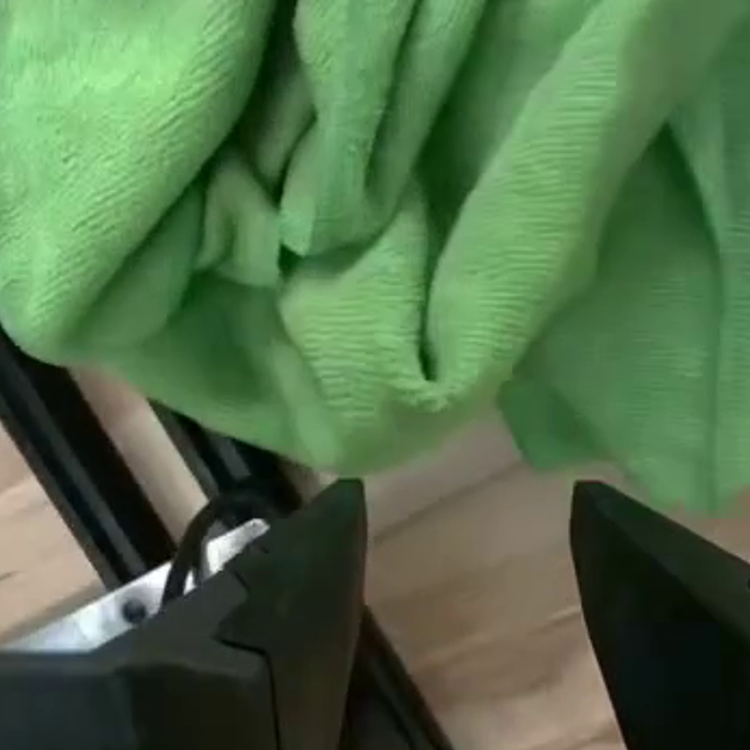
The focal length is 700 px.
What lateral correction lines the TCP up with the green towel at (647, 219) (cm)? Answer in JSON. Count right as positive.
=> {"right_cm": 4.9}
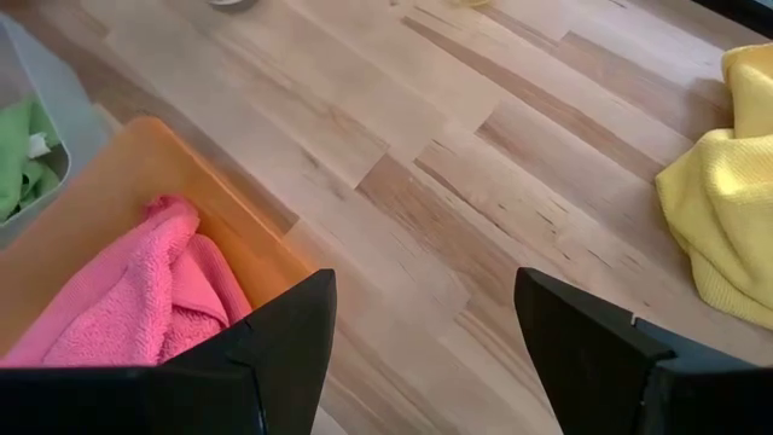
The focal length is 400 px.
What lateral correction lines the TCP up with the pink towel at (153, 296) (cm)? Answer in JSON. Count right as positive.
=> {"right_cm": -15.3}
